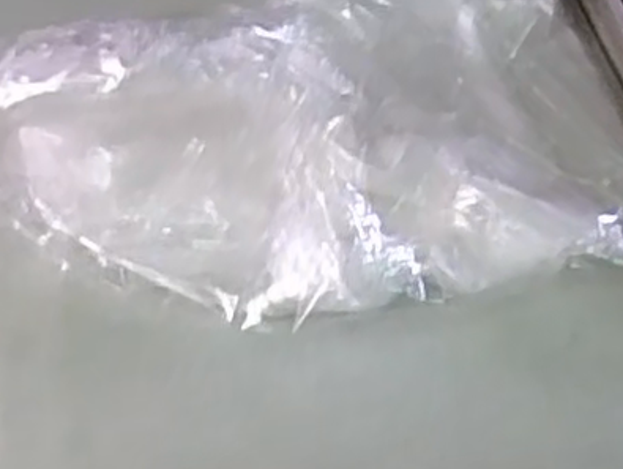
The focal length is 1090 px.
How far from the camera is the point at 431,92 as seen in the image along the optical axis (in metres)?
0.65

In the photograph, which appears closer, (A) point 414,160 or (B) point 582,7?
(A) point 414,160

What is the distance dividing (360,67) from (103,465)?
271 millimetres

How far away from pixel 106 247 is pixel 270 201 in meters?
0.09

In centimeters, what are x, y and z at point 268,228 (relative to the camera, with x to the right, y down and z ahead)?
(-2.3, -0.3, 59.0)

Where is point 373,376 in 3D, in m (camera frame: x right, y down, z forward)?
(0.031, 0.072, 0.555)

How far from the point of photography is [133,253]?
570 mm

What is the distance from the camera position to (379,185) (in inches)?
23.27

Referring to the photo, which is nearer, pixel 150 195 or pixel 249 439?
pixel 249 439

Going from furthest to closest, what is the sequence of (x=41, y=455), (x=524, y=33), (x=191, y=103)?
1. (x=524, y=33)
2. (x=191, y=103)
3. (x=41, y=455)

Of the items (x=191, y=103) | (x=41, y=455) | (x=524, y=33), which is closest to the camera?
(x=41, y=455)

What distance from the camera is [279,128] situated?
0.58 meters

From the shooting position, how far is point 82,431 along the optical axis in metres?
0.53

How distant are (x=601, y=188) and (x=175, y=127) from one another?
0.24 m

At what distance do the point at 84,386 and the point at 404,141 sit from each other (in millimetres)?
212

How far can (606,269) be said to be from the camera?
1.976ft

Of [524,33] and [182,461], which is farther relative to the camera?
[524,33]

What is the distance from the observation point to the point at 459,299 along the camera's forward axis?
572 mm

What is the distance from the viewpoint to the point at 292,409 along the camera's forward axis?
54.5 centimetres

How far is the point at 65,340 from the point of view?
0.55 m

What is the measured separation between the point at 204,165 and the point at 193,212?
32 mm

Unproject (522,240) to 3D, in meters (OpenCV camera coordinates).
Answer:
(0.116, 0.003, 0.597)

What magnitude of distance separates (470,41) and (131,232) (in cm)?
26.3
